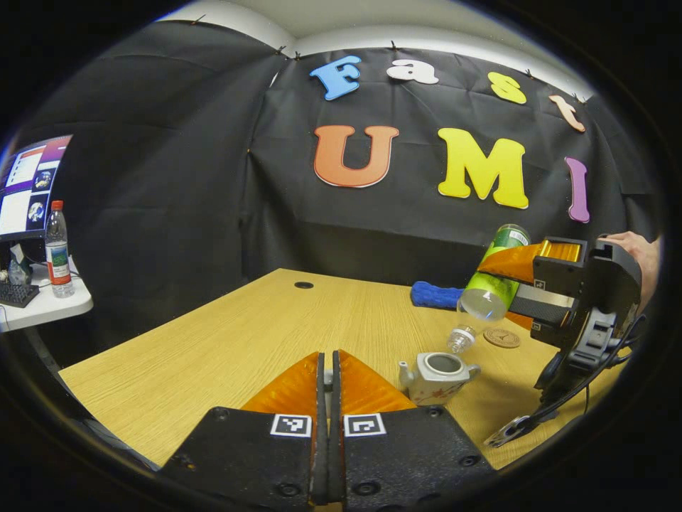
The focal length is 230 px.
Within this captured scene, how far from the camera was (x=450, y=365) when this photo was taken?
0.195 metres

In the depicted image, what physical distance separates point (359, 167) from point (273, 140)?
1.241 feet

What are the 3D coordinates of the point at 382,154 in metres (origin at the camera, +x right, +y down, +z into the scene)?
(0.149, -0.402, 0.716)

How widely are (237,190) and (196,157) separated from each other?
0.228 meters

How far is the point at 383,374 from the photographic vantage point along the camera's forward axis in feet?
0.823

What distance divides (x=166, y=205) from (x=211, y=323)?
1.772ft

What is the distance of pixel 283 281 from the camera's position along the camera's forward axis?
2.150ft

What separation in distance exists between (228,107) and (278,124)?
237 millimetres

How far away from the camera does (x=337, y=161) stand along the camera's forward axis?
756 mm

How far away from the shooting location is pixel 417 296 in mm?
554

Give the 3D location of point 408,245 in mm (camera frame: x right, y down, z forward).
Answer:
(213, -37, 696)

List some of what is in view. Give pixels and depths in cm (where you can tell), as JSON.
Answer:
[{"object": "bottle", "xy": [489, 288]}, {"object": "teapot", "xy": [437, 375], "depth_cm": 17.4}]

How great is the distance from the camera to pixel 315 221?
0.772m

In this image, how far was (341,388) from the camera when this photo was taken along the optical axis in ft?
0.314

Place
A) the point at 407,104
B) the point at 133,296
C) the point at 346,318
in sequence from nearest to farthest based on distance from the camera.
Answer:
the point at 346,318
the point at 133,296
the point at 407,104

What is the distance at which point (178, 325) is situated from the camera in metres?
0.286

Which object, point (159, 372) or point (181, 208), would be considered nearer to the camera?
point (159, 372)

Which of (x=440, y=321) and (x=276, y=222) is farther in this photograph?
(x=276, y=222)
